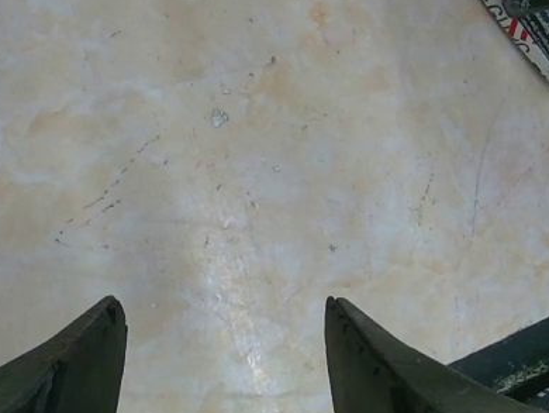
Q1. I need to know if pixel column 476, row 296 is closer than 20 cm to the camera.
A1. no

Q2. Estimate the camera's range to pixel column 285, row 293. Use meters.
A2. 0.279 m from the camera.

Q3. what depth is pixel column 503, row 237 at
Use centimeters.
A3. 35.0 cm or so.

